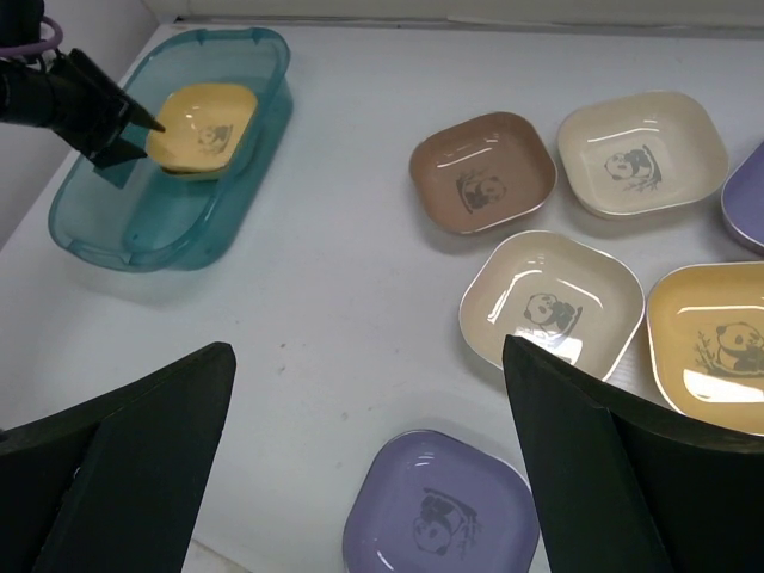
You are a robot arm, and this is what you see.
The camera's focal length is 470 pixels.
### Lateral offset direction of the cream plate @ (544, 289) relative to the TCP: left or right? Tell me briefly.
Right, as far as I can tell.

### How far ahead of your fingertips is the cream plate @ (544, 289), counting only the way the gripper faces in centimetres? Answer in a sentence.
It's 21.6 centimeters.

